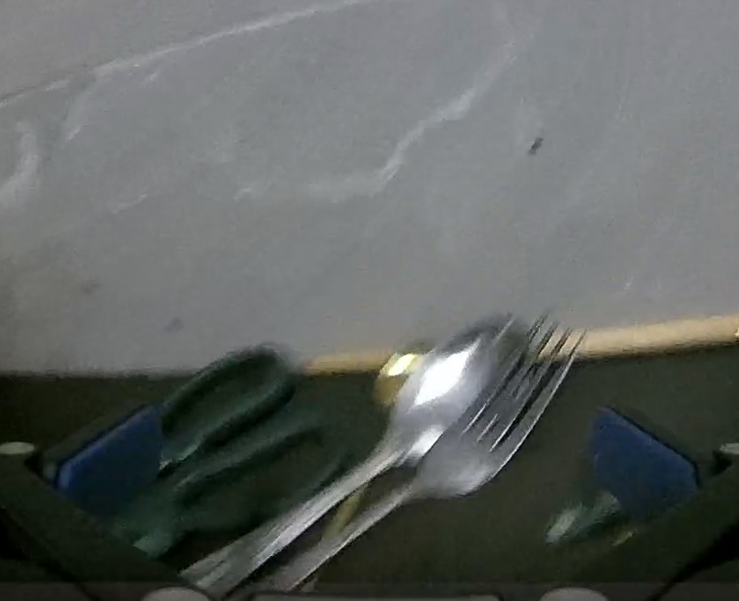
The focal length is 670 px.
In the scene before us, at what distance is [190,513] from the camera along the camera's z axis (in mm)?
222

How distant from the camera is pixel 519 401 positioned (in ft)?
0.727

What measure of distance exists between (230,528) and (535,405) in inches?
4.37

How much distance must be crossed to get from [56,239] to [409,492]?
0.577ft

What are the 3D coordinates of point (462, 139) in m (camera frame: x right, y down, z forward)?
(0.029, -0.049, 0.203)

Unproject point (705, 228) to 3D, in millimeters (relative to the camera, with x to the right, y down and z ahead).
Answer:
(110, -22, 203)

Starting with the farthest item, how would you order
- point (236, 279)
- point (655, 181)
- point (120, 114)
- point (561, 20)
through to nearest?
point (236, 279)
point (120, 114)
point (655, 181)
point (561, 20)

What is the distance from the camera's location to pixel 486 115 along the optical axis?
196 millimetres

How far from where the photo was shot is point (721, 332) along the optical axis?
22.5cm

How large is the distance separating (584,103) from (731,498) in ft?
0.457

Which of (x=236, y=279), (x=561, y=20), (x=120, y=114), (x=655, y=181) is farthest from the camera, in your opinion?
(x=236, y=279)

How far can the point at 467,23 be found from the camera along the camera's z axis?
7.07 inches

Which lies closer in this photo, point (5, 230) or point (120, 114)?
point (120, 114)

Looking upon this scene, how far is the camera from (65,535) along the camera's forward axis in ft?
0.227

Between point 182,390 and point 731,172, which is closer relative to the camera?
point 731,172

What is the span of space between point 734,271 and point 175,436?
213 mm

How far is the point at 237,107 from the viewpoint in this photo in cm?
21.1

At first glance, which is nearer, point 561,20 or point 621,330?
point 561,20

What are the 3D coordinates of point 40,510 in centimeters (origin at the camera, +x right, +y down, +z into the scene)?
(-4.0, 2.6, 7.4)

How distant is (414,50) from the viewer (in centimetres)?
18.8

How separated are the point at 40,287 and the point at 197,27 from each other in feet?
0.509

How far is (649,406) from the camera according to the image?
21.7 centimetres

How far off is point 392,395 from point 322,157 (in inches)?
3.58
